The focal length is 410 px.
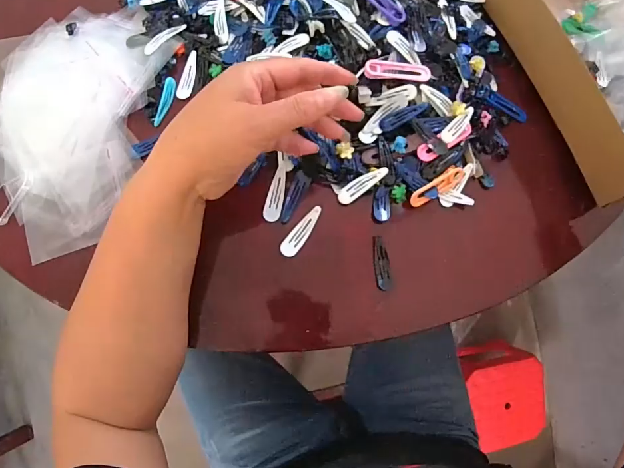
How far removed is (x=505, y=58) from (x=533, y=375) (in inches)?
32.62

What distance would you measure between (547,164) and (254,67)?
322mm

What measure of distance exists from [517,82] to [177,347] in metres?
0.417

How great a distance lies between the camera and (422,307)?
33.0cm

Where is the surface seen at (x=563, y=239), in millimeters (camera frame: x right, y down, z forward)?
(262, 11, 372)

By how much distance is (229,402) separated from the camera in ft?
1.646

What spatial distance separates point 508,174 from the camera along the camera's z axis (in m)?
0.375

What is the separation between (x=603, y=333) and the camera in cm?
86.1

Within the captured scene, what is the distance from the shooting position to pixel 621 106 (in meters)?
0.357

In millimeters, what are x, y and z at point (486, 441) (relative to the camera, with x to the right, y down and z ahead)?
(462, 603, 977)

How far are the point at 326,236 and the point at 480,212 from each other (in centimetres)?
14.6

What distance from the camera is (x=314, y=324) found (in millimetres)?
329

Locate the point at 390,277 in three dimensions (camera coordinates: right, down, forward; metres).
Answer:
(0.064, 0.036, 0.334)

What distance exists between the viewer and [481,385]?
87.2 centimetres

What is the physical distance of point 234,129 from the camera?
0.227m

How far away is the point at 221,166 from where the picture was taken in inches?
9.42
